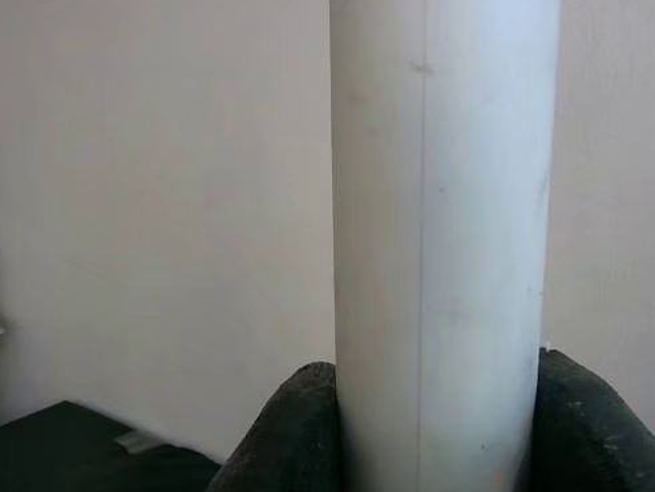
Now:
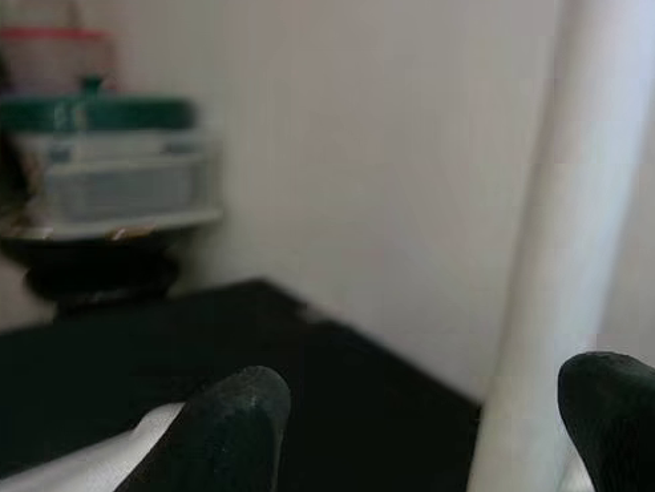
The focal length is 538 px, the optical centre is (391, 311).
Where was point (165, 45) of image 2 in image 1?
out of view
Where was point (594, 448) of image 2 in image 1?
on the gripper
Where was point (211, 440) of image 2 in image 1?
on the gripper
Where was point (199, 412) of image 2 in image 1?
on the gripper
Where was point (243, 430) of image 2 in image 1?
on the gripper
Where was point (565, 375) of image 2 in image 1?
on the gripper
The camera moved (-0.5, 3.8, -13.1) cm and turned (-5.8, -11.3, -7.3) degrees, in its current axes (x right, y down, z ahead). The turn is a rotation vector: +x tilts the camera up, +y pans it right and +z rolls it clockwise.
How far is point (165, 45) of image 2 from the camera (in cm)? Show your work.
In image 1: out of view, so can't triangulate
Depth ≈ 86.3 cm
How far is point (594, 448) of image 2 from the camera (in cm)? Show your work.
In image 1: it moves with the camera, so can't triangulate
Depth ≈ 8.6 cm
